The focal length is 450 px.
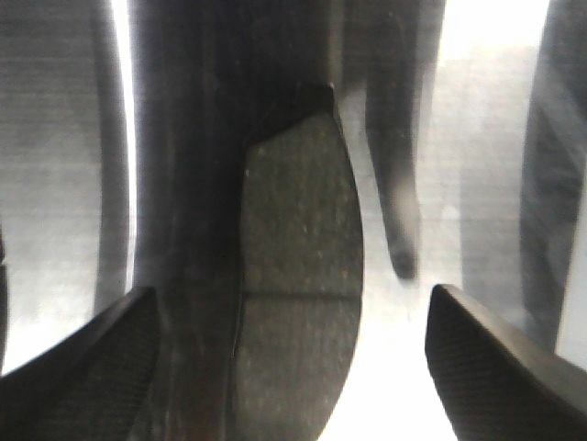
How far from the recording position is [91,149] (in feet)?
0.457

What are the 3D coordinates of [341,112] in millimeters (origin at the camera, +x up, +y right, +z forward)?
(29, 15, 140)

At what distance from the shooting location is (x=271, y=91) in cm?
13.7

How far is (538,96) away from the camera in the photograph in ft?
0.465

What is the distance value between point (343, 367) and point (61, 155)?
10.5 cm

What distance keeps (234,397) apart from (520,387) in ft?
0.272

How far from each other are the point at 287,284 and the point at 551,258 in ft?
0.311

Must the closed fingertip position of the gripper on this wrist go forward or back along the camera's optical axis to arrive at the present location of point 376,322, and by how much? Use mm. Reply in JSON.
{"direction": "forward", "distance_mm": 39}

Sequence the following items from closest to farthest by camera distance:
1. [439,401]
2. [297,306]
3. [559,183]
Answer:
[439,401] → [297,306] → [559,183]

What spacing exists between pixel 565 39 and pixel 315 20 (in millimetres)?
75

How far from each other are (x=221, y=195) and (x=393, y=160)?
0.184ft

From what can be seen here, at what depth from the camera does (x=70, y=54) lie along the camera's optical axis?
0.132 metres

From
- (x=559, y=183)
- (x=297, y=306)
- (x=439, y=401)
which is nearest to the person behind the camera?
(x=439, y=401)

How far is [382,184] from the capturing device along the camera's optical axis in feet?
0.480

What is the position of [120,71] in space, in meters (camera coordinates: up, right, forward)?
(0.040, -0.050, 0.133)

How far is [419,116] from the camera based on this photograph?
14.2 cm

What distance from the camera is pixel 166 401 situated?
159 millimetres

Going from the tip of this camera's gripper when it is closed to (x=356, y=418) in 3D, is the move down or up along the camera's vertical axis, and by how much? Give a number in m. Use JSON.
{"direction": "down", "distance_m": 0.047}

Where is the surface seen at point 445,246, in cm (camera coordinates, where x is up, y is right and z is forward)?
(-1.3, 5.1, 15.4)

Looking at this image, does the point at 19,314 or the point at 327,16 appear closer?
the point at 327,16

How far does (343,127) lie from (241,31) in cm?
4.1

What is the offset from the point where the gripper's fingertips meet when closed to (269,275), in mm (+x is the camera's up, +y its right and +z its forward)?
(11, -7, 3)

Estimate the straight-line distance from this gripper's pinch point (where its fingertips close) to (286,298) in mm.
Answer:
7

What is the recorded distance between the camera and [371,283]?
0.156 m

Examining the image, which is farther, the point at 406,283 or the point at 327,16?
the point at 406,283

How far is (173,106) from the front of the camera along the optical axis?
13.8cm

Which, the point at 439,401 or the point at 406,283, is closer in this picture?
the point at 439,401
